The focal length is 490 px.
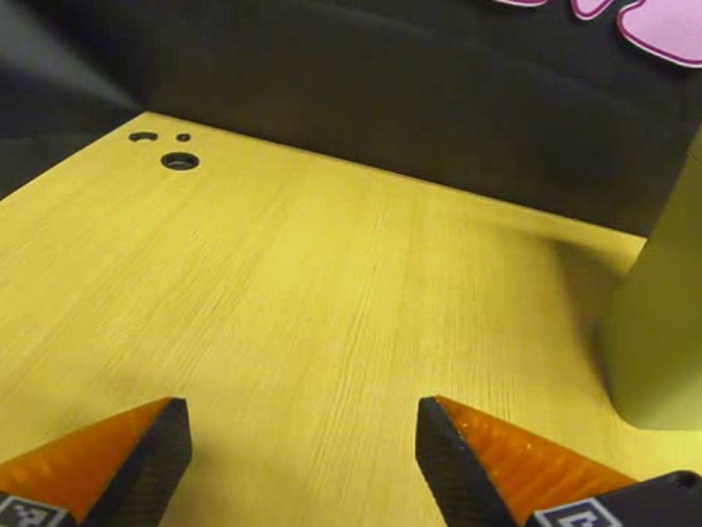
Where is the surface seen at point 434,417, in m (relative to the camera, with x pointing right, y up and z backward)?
(0.028, -0.057, -0.149)

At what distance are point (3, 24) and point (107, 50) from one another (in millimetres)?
181

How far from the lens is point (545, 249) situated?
640 mm

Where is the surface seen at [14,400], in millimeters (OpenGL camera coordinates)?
(-239, -126, -280)

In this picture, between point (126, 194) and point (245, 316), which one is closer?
point (245, 316)

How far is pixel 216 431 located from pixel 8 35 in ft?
2.227

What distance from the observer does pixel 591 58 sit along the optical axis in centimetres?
49.4

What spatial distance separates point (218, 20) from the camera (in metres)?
0.531

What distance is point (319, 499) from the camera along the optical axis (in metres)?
0.297

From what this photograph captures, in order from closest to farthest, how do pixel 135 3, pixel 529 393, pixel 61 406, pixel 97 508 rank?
1. pixel 97 508
2. pixel 61 406
3. pixel 529 393
4. pixel 135 3

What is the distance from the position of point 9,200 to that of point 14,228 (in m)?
0.067

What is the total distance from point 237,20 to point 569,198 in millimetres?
549

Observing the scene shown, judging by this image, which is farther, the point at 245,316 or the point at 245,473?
the point at 245,316

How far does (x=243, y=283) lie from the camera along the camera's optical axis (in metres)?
0.464

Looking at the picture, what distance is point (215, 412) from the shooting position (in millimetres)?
335

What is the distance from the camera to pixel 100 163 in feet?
1.880

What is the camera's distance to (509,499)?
3.92 inches

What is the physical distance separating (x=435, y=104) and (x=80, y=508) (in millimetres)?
612

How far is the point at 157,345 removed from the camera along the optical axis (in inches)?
14.66

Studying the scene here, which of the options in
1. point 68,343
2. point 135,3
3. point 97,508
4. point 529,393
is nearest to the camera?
point 97,508

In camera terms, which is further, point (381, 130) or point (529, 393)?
point (381, 130)

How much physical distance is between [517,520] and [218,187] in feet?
1.876

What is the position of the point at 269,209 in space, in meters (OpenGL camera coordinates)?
(-0.099, 0.075, -0.580)
